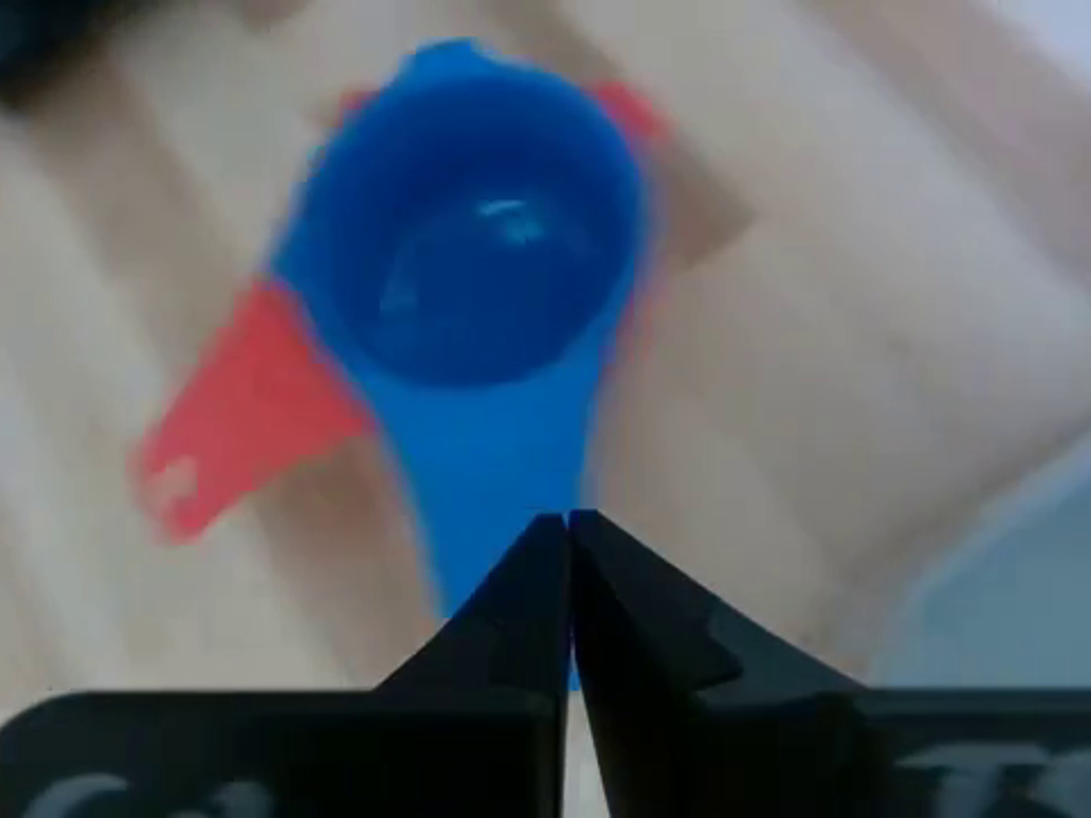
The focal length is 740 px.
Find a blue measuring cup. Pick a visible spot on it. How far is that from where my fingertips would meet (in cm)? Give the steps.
Where the fingertips would meet: at (563, 546), depth ≈ 11.0 cm
Blue measuring cup: at (460, 251), depth ≈ 20.8 cm
Forward = object depth - fingertip depth = 20.8 - 11.0 = 9.8 cm
Right of the fingertips ≈ -2.0 cm
Down from the fingertips ≈ -6.6 cm
Straight-line distance = √(forward² + right² + down²) = √(9.8² + (-2.0)² + (-6.6)²) = 12.0 cm
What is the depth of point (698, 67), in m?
0.220
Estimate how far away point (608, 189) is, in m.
0.179
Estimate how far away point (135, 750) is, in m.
0.035
